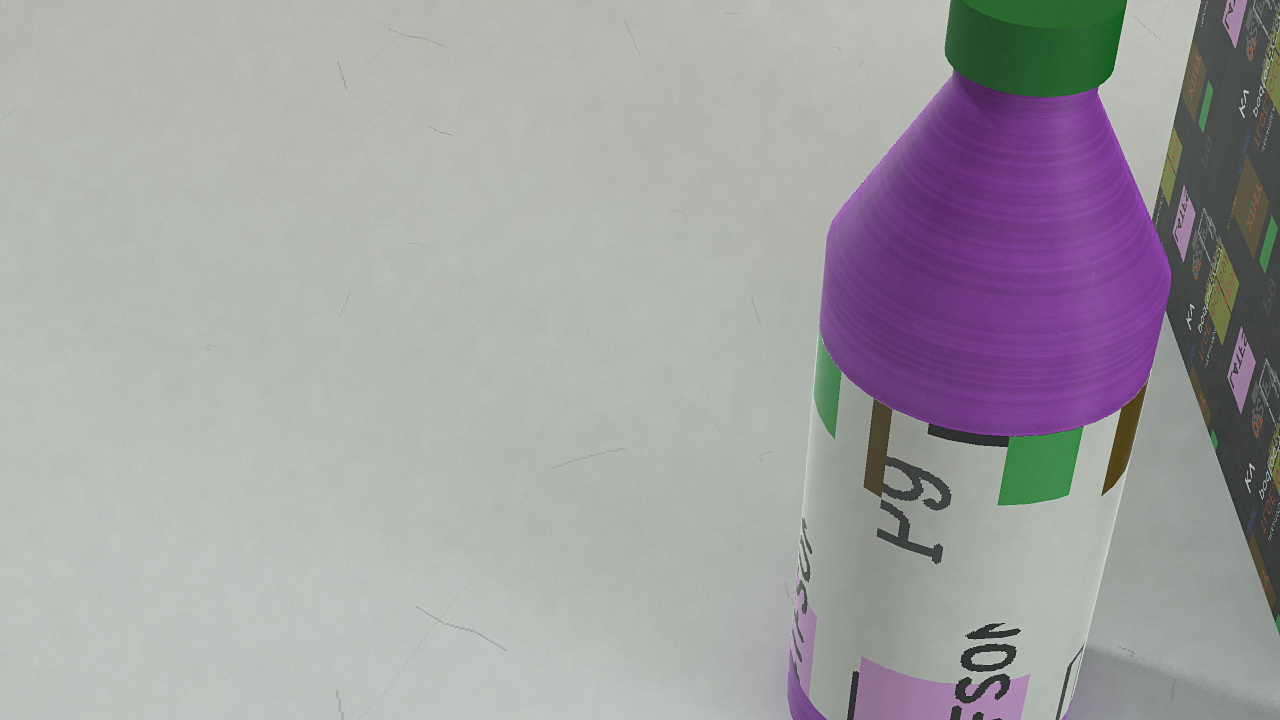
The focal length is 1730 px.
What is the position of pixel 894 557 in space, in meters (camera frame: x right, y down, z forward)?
(0.051, 0.040, 0.347)

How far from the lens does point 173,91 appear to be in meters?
0.65

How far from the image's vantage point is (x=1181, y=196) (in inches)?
20.65

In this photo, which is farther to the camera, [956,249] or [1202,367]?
[1202,367]

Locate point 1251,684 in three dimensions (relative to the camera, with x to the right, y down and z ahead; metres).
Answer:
(0.148, 0.078, 0.418)

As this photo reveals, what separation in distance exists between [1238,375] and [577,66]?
0.963 feet

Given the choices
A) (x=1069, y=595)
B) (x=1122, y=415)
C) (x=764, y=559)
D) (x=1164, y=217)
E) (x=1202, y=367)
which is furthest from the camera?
(x=1164, y=217)

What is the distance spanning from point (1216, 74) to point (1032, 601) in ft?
0.69

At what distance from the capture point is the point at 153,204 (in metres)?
0.58

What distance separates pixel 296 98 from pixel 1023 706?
0.38 meters

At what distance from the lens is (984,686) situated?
1.193 feet

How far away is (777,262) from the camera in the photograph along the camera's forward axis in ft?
1.83

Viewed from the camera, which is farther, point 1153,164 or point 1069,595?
point 1153,164

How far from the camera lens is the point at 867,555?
1.155 ft

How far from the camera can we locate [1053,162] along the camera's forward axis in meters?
0.30

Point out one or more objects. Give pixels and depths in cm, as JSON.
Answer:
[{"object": "bottle", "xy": [977, 385], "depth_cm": 31.5}]

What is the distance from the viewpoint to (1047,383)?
314 mm

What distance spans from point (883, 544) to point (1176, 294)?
221 millimetres
